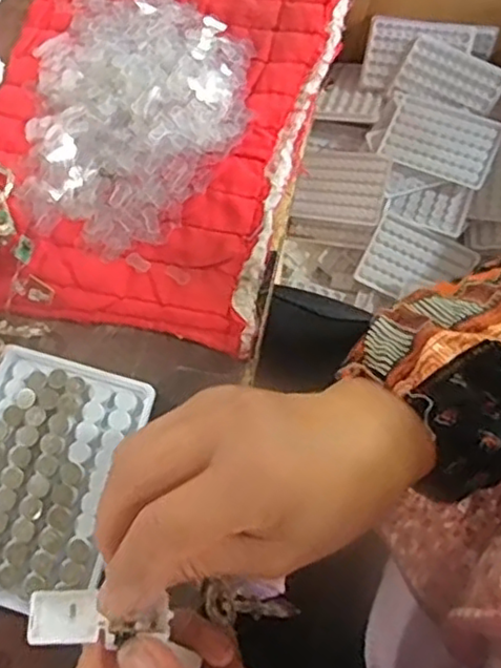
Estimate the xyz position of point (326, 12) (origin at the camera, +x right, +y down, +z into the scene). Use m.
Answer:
(0.055, -0.240, 0.478)

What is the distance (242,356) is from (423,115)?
576 mm

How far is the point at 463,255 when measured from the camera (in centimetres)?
84.4

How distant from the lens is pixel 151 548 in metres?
0.24

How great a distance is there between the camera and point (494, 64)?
2.737ft

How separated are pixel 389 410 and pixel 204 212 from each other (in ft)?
0.64

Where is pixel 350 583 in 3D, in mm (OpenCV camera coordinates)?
(73, 188, 565)

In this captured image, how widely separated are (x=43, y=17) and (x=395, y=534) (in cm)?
44.0

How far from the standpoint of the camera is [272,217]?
437 millimetres

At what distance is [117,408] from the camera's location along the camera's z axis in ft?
1.27

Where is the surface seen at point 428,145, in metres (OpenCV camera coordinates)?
(0.216, -0.239, 0.838)

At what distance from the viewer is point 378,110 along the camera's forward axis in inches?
34.23

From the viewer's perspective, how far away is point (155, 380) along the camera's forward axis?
406mm

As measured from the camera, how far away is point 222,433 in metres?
0.25

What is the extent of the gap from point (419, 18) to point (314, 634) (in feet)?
2.33

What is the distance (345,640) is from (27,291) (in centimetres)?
36.5

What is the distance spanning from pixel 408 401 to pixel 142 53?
307 mm

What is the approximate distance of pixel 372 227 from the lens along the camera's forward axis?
0.85 meters
